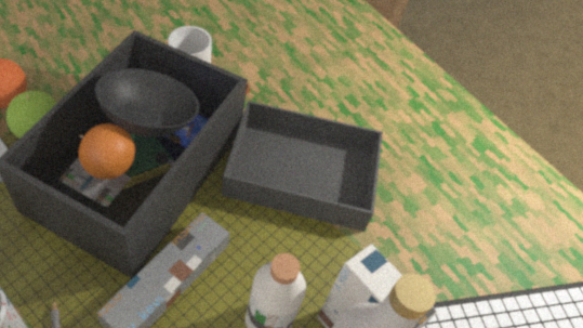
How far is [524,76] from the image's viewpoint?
249.2 cm

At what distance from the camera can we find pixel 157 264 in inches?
26.92

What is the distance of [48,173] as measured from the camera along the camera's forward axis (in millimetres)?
748

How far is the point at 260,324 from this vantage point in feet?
2.112

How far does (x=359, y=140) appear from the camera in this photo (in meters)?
0.877

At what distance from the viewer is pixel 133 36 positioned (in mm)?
806

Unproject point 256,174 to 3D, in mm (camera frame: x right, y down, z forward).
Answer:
(-54, 17, 832)

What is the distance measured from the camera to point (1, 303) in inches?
20.77

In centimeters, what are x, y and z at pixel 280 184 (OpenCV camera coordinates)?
(-1.7, 3.1, 82.8)

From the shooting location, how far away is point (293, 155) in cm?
86.5

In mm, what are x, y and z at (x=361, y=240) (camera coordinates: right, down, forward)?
(98, 109, 796)

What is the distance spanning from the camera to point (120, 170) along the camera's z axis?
0.687 m
